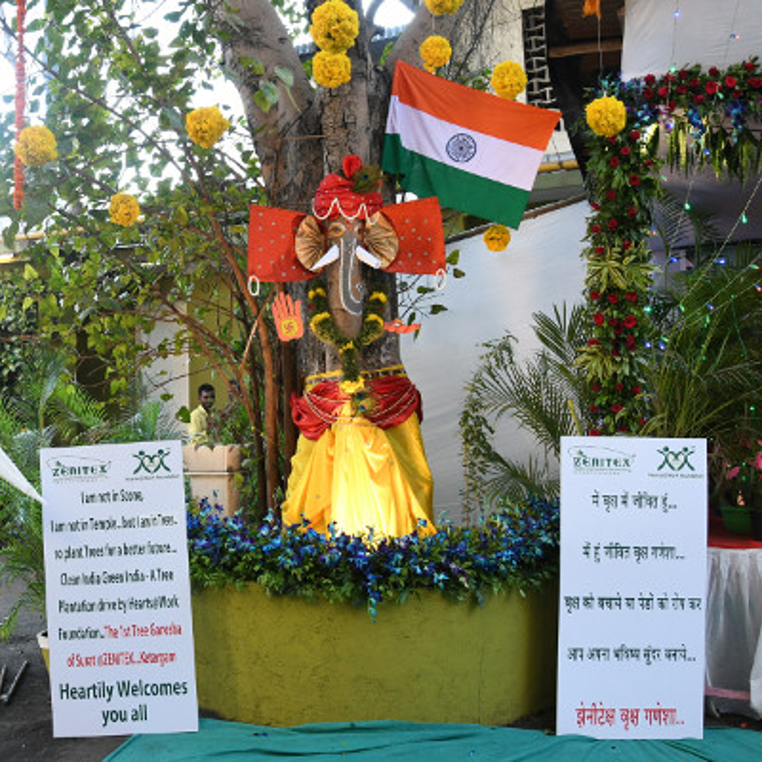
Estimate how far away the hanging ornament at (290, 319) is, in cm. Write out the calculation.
Edges: (283, 292), (288, 341)
Physical size ≈ 26.9 cm
Size in the image = √((288 - 283)² + (341 - 292)²) = 49 px
Focal length ≈ 950 px
Distance from the camera = focal length · physical size / size in the image = 950 · 26.9 / 49 = 521.5 cm
